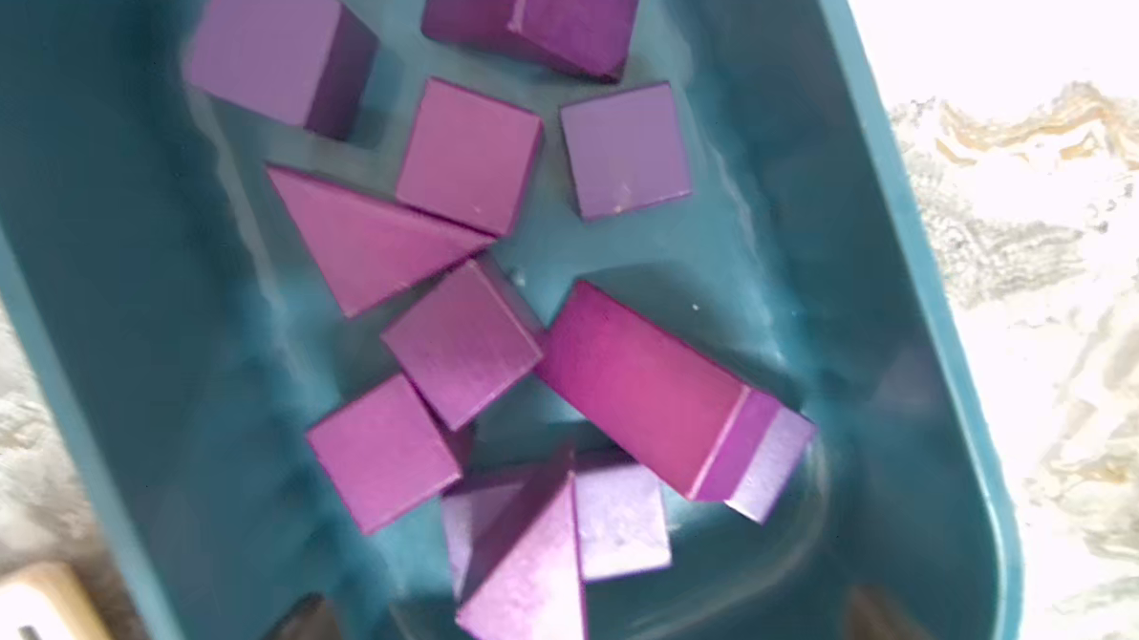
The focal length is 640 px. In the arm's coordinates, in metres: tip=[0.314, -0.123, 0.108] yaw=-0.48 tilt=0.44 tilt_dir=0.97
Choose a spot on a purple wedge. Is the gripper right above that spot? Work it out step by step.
Purple wedge: pixel (534, 610)
Going straight down, the gripper lands at: (581, 484)
Offset right in the image: about -0.011 m
Offset up in the image: about -0.026 m
Image right, in the arm's axes = (cos(yaw), sin(yaw)) = (cos(-0.48), sin(-0.48)) = (0.887, -0.462)
Image up, in the arm's axes = (-sin(yaw), cos(yaw)) = (0.462, 0.887)
Move = offset right * image right + offset up * image up = -0.011 * (0.887, -0.462) + (-0.026) * (0.462, 0.887) = (-0.022, -0.018) m
Target = tip + move = (0.314, -0.123) + (-0.022, -0.018) = (0.292, -0.141) m
Distance to move = sqrt((-0.022)^2 + (-0.018)^2) = 0.028 m
Lined up (within 0.02 m)? 0.028 >= 0.02, so no
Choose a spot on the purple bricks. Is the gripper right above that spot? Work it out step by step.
Purple bricks: pixel (472, 152)
Going straight down, the gripper lands at: (581, 484)
Offset right in the image: about -0.025 m
Offset up in the image: about 0.070 m
Image right, in the arm's axes = (cos(yaw), sin(yaw)) = (cos(-0.48), sin(-0.48)) = (0.887, -0.462)
Image up, in the arm's axes = (-sin(yaw), cos(yaw)) = (0.462, 0.887)
Move = offset right * image right + offset up * image up = -0.025 * (0.887, -0.462) + 0.070 * (0.462, 0.887) = (0.010, 0.074) m
Target = tip + move = (0.314, -0.123) + (0.010, 0.074) = (0.324, -0.049) m
Distance to move = sqrt(0.010^2 + 0.074^2) = 0.075 m
Lined up (within 0.02 m)? 0.075 >= 0.02, so no
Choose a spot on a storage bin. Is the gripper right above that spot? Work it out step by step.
Storage bin: pixel (18, 85)
Going straight down, the gripper lands at: (581, 484)
Offset right in the image: about -0.112 m
Offset up in the image: about 0.080 m
Image right, in the arm's axes = (cos(yaw), sin(yaw)) = (cos(-0.48), sin(-0.48)) = (0.887, -0.462)
Image up, in the arm's axes = (-sin(yaw), cos(yaw)) = (0.462, 0.887)
Move = offset right * image right + offset up * image up = -0.112 * (0.887, -0.462) + 0.080 * (0.462, 0.887) = (-0.062, 0.123) m
Target = tip + move = (0.314, -0.123) + (-0.062, 0.123) = (0.252, 0.000) m
Distance to move = sqrt((-0.062)^2 + 0.123^2) = 0.138 m
Lined up (within 0.02 m)? 0.138 >= 0.02, so no
